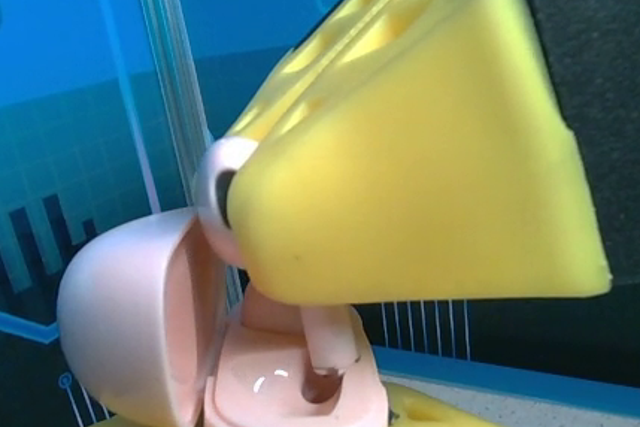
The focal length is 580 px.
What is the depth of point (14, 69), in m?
0.612
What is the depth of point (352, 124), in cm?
5.6
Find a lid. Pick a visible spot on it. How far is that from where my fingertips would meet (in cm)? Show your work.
Where the fingertips would meet: pixel (294, 420), depth ≈ 9.3 cm
Lid: pixel (142, 293), depth ≈ 6.5 cm
Ahead = object depth - fingertip depth = 6.5 - 9.3 = -2.8 cm
Right of the fingertips ≈ -1.7 cm
Down from the fingertips ≈ -2.5 cm
Total distance = √(ahead² + right² + down²) = √((-2.8)² + (-1.7)² + (-2.5)²) = 4.1 cm
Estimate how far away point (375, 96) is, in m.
0.055
